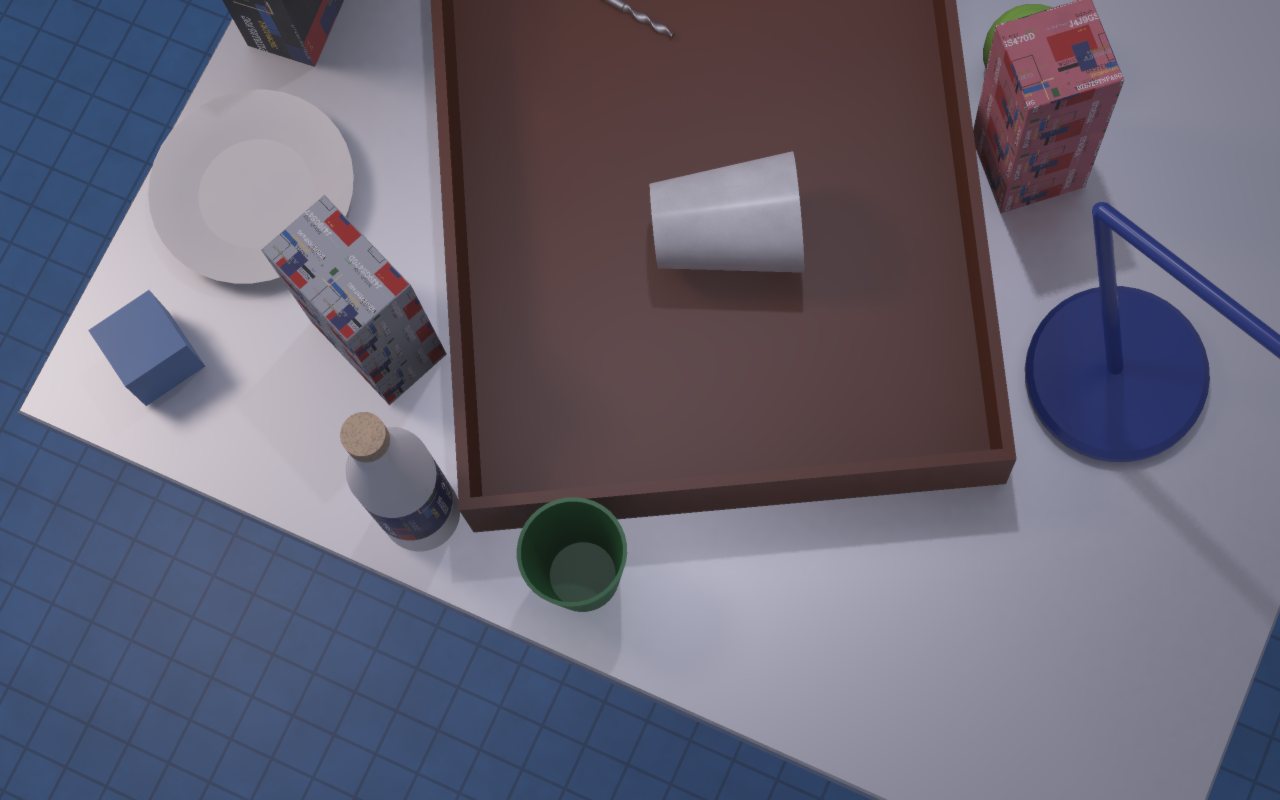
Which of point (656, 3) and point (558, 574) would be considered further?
point (656, 3)

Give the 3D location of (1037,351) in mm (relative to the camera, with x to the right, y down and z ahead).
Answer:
(298, -36, 1589)

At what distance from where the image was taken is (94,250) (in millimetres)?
2560

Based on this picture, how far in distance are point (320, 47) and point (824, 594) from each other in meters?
0.60

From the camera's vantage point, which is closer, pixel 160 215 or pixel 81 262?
pixel 160 215

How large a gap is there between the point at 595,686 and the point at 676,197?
0.93 metres

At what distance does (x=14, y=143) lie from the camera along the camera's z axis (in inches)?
102.57

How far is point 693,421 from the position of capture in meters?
1.61

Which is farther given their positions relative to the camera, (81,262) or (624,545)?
(81,262)

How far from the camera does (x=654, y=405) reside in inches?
63.49

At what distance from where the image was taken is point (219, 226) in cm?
167.5

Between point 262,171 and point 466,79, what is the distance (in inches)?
7.00

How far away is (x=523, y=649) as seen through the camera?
7.849ft

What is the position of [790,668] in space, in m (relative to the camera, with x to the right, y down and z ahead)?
(0.110, 0.197, 1.554)

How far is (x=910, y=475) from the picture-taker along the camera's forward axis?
153.1 centimetres

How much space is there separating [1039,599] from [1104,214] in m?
0.32

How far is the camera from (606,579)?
157.7 centimetres
